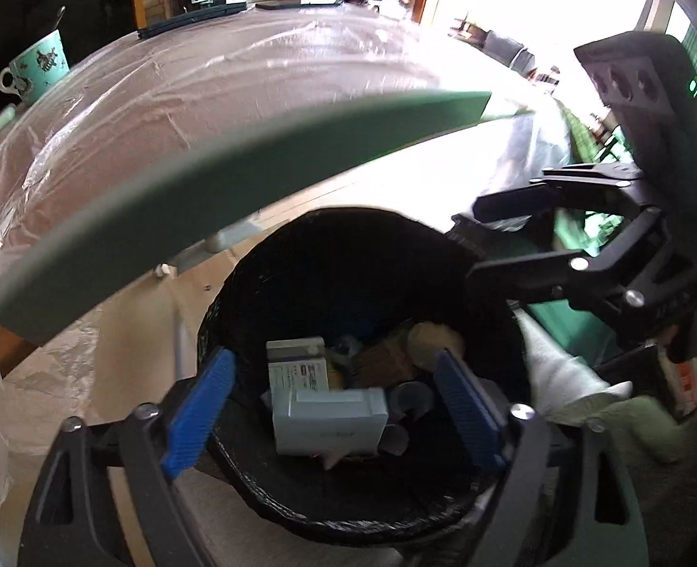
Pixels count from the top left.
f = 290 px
Question: Camera distance of the plastic box at (330, 427)? (Unit: cm) No need to be exact. Write numbers in words.
Answer: twenty-one centimetres

Question: how much deeper in the frame is the bin at (287, 272) than the surface at (314, 139)
(Unit: cm) No need to be exact. Write numbers in words.
Answer: twelve centimetres

Question: i need the depth for the surface at (253, 84)
(Unit: cm) No need to be exact. Write numbers in words.
Answer: fourteen centimetres

